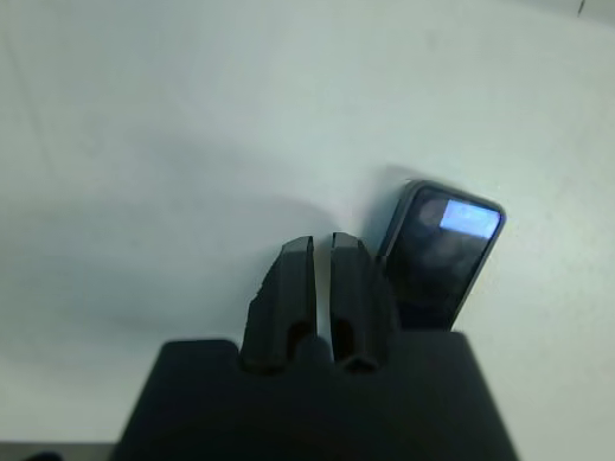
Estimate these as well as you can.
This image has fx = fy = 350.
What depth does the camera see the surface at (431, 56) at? about 10.2 centimetres
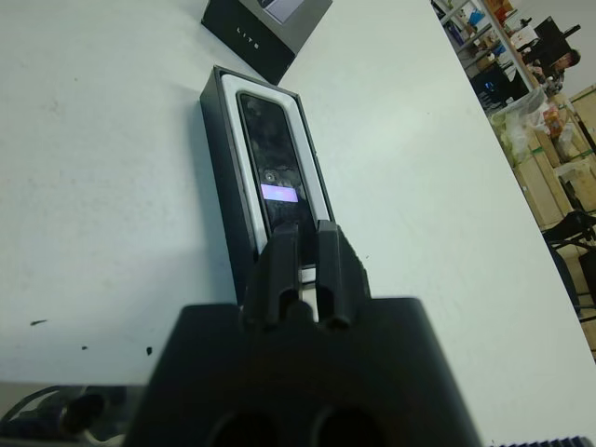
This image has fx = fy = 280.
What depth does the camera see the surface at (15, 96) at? about 8.9 centimetres
